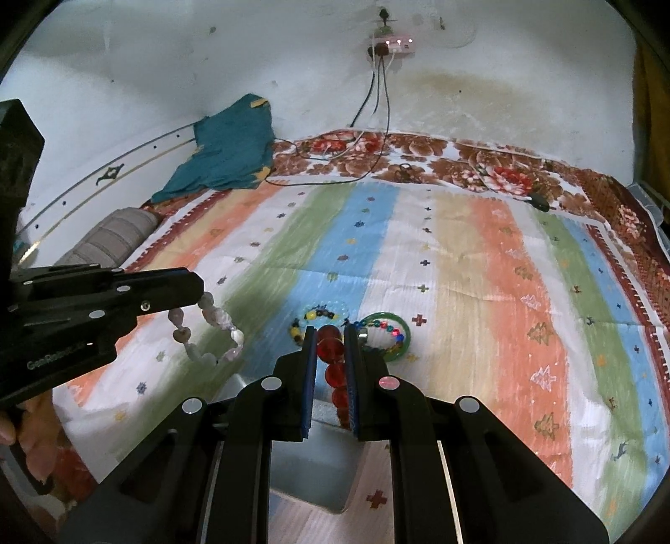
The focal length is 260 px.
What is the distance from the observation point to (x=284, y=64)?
79.8cm

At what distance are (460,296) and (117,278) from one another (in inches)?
15.29

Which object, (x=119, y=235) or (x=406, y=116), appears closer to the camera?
(x=119, y=235)

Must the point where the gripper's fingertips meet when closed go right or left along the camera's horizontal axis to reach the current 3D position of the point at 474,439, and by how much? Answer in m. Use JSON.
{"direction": "right", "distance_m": 0.036}

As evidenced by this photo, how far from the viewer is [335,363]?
0.122 m

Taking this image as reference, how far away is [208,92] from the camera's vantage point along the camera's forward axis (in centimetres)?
95.8

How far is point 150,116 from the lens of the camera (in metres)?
0.762

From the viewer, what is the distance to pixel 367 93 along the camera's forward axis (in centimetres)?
79.8

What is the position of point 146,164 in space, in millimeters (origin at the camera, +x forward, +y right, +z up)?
(812, -804, 468)

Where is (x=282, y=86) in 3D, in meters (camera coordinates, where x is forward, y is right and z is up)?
(0.869, -0.221, 0.799)

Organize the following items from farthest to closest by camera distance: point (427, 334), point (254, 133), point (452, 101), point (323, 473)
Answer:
point (254, 133) > point (452, 101) > point (427, 334) > point (323, 473)

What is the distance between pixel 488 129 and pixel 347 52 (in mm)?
601

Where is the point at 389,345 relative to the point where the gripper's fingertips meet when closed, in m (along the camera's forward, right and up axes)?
(0.175, 0.067, -0.051)

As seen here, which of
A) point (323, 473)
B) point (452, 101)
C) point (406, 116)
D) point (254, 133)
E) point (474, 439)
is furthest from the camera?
point (254, 133)

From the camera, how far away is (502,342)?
0.279 m

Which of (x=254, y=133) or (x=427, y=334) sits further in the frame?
(x=254, y=133)

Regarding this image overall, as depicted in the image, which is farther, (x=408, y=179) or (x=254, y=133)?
(x=254, y=133)

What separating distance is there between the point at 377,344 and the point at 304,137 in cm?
98.6

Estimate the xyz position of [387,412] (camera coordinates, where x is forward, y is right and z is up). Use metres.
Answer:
(0.069, 0.016, -0.042)

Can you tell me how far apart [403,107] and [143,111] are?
109.6 centimetres

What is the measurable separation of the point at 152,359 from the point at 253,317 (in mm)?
177

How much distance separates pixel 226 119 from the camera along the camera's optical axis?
94.7 centimetres

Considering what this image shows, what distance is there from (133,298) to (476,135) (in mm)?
1048

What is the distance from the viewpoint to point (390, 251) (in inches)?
17.57

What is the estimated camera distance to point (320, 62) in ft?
2.486

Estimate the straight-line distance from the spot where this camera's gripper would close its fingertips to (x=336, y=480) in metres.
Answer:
0.169

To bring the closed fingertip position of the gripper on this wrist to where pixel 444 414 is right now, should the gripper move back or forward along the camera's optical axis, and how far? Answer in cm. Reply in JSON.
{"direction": "back", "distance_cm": 6.2}
